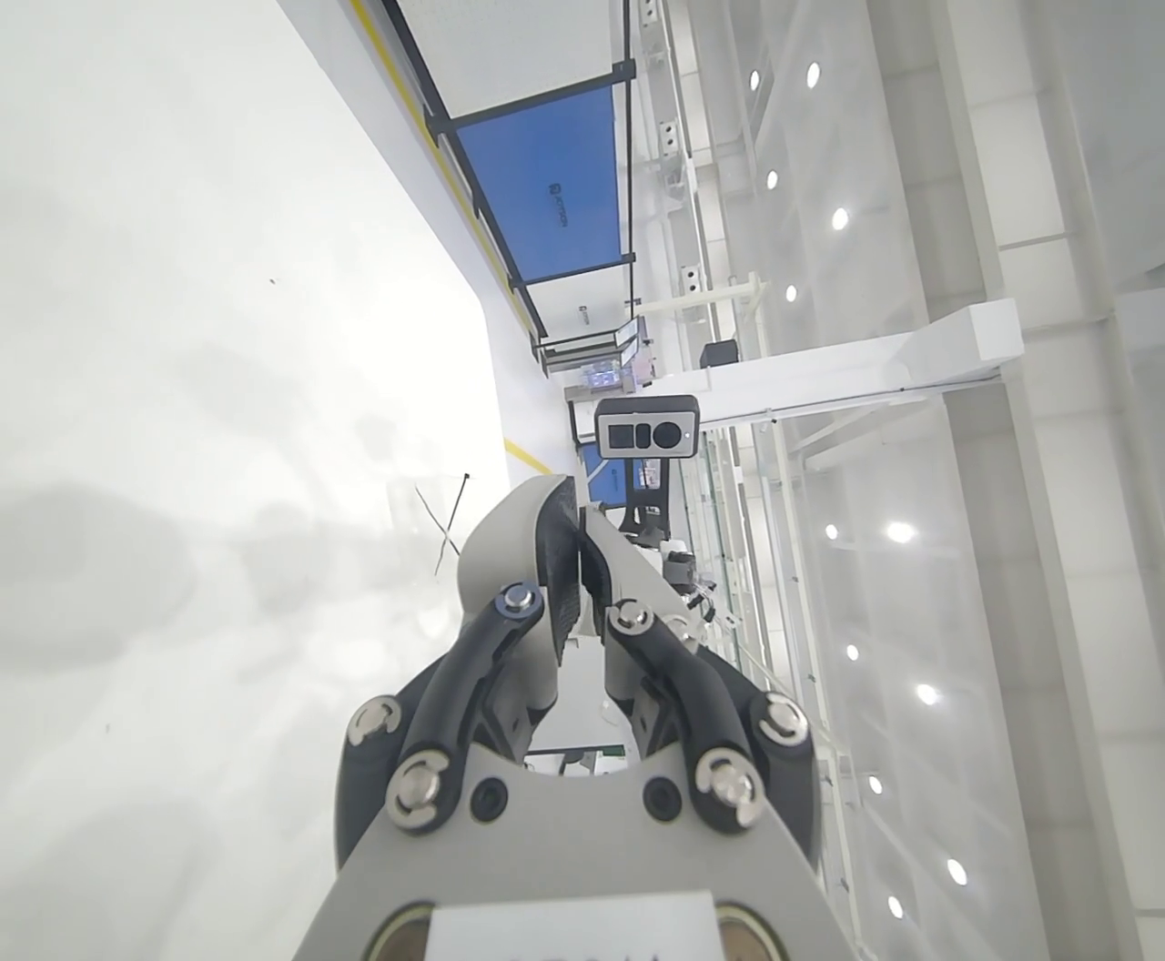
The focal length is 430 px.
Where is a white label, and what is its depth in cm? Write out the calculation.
Location: (644, 925)
Opposite edges: (430, 926), (716, 926)
Size in pixels = 716 - 430 = 286 px
Actual size ≈ 3.8 cm
Depth = focal length × actual size / size in pixels = 430 × 3.8 / 286 = 5.7 cm
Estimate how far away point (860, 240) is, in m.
2.906
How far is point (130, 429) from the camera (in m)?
0.168
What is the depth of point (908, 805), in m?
3.171
